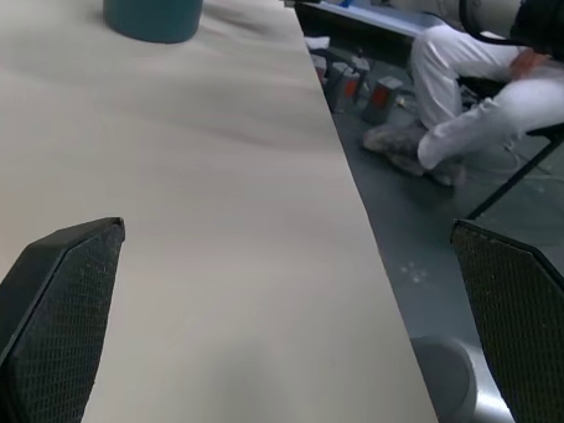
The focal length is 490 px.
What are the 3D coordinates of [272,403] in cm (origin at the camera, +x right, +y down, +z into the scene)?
(-0.4, 6.8, 17.3)

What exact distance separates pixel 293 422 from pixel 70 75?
0.252 m

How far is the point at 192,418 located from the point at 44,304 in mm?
112

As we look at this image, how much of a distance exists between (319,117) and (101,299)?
0.283 meters

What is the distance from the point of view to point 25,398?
58 millimetres

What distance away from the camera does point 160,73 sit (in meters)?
0.338

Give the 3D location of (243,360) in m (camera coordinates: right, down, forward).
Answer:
(-0.015, 0.055, 0.183)

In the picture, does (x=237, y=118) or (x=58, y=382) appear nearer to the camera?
(x=58, y=382)

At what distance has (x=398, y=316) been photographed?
22.3cm

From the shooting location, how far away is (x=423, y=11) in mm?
396

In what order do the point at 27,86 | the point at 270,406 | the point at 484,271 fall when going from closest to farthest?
the point at 484,271
the point at 270,406
the point at 27,86

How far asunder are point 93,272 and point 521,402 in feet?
0.240

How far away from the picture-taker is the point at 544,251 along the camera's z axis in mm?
79

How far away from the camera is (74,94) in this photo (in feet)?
0.944

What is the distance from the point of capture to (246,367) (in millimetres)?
181

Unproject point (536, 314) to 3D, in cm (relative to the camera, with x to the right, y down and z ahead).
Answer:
(3.8, 1.6, 7.7)

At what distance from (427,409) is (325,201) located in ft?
0.405

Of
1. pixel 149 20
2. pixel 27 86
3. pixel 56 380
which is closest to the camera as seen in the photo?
pixel 56 380

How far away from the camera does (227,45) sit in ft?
1.327

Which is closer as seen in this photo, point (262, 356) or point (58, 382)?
point (58, 382)

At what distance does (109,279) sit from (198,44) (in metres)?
0.334

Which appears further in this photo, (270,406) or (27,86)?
(27,86)

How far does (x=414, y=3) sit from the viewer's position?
0.393m
